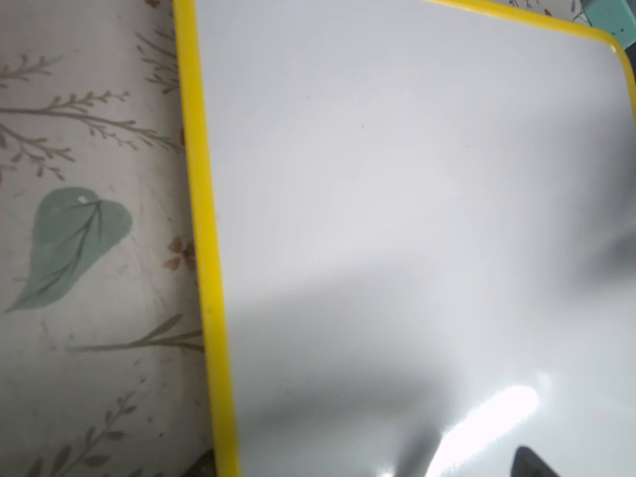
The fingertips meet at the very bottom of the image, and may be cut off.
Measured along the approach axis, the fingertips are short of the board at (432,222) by 5.4 cm.
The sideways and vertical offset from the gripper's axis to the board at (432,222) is 2.4 cm to the right and 4.8 cm up.
